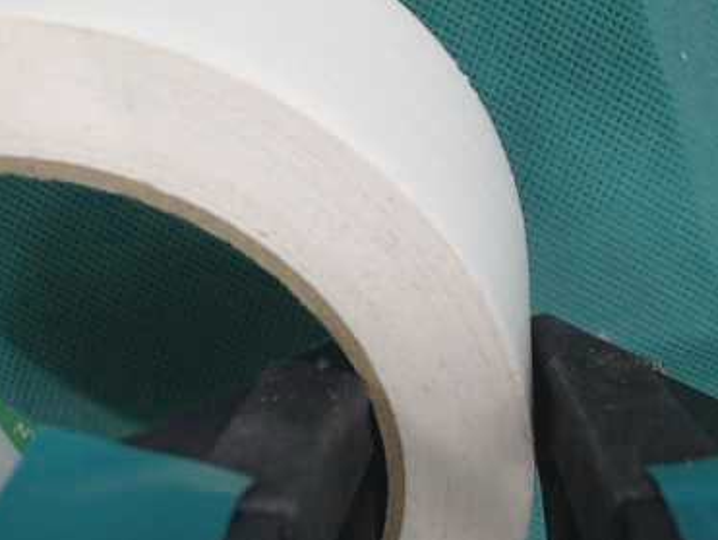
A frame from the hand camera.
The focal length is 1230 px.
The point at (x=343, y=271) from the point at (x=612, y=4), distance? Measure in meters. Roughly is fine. roughly 0.06 metres
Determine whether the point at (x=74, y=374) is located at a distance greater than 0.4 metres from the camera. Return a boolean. false
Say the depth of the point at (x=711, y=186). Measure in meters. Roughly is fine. roughly 0.16 metres
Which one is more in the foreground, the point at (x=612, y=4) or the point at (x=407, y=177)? the point at (x=407, y=177)
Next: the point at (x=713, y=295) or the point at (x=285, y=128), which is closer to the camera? the point at (x=285, y=128)
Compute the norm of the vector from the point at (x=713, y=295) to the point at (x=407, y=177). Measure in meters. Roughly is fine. roughly 0.06 metres
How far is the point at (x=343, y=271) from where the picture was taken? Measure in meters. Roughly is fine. roughly 0.12 metres
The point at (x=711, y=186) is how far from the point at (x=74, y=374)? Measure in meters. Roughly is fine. roughly 0.09 metres
